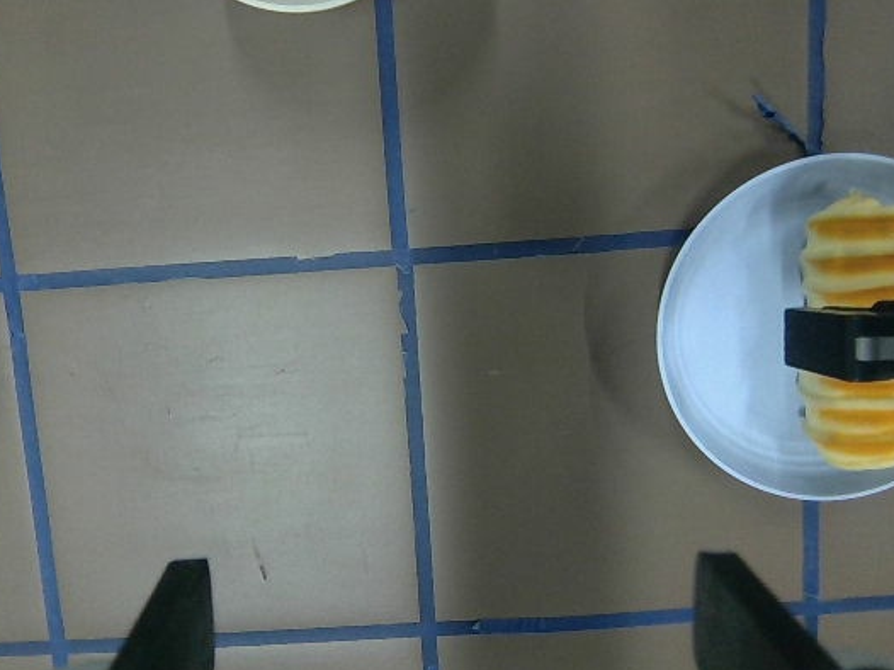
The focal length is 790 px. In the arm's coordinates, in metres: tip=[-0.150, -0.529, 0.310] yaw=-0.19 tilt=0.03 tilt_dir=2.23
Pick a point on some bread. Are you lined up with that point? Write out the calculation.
Bread: pixel (864, 250)
Spot straight below the gripper: (423, 334)
Error right in the image ≈ 0.236 m
Error up in the image ≈ 0.049 m
Image right, in the arm's axes = (cos(yaw), sin(yaw)) = (cos(-0.19), sin(-0.19)) = (0.982, -0.189)
Image up, in the arm's axes = (-sin(yaw), cos(yaw)) = (0.189, 0.982)
Move = error right × image right + error up × image up = 0.236 × (0.982, -0.189) + 0.049 × (0.189, 0.982) = (0.241, 0.004) m
Goal = tip + move = (-0.150, -0.529) + (0.241, 0.004) = (0.091, -0.525) m
Distance to move = √(0.241² + 0.004²) = 0.241 m
Lined up (within 0.02 m)? 0.241 ≥ 0.02, so no
